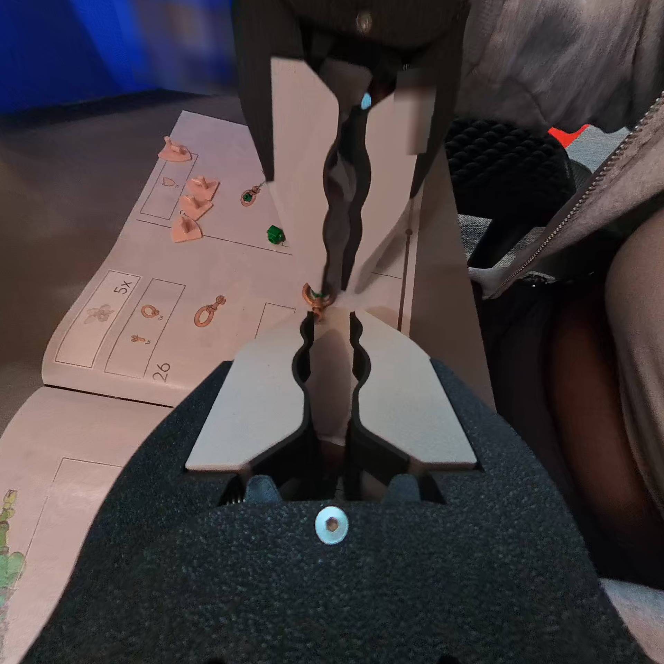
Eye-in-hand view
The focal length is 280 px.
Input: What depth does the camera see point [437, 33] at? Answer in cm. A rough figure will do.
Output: 11
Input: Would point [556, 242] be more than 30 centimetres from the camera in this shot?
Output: no
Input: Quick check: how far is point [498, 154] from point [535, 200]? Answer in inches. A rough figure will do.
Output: 2
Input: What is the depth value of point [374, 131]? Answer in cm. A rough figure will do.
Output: 12
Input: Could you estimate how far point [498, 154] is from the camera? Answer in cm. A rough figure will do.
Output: 26
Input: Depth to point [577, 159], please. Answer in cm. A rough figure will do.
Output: 130
